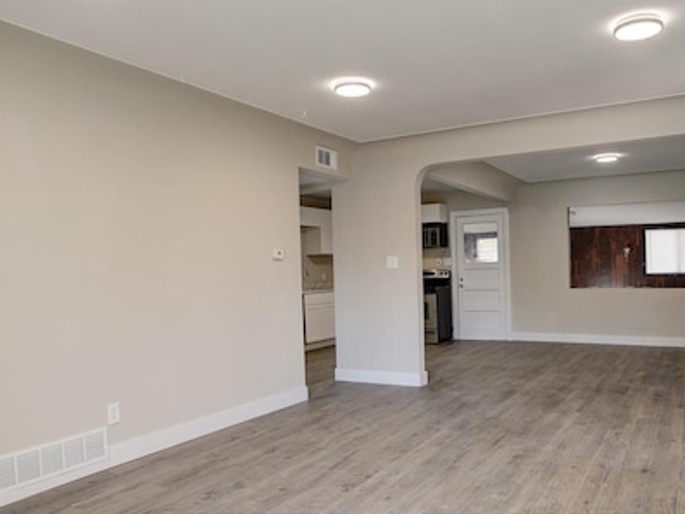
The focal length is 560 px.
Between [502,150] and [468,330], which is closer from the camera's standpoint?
[502,150]

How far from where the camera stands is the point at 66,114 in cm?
346

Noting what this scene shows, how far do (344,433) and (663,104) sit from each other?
11.6ft

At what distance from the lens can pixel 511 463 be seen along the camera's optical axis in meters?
3.18

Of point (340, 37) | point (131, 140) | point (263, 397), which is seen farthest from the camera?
point (263, 397)

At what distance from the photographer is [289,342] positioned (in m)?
5.01

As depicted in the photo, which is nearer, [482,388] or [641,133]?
[641,133]

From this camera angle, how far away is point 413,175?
5540 mm

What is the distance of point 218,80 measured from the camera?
395 cm

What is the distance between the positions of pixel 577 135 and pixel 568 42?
5.24ft

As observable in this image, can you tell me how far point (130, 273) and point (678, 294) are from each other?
22.9ft

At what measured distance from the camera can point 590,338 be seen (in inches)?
314

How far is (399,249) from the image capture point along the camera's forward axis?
563 centimetres

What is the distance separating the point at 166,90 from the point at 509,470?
10.9 ft

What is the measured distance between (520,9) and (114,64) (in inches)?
96.6

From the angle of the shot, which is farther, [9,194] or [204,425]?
[204,425]

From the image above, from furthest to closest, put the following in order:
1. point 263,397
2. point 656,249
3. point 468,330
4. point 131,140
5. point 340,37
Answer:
point 468,330, point 656,249, point 263,397, point 131,140, point 340,37

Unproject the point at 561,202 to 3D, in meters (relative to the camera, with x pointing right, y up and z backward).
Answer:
(3.36, 0.83, -8.24)

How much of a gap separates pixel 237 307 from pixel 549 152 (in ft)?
9.78

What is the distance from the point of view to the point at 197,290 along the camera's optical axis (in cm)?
418

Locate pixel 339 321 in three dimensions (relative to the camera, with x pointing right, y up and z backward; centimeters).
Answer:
(-1, -70, -602)

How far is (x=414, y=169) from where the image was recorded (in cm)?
552

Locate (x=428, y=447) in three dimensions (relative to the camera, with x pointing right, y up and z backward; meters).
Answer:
(0.57, -1.25, -3.58)
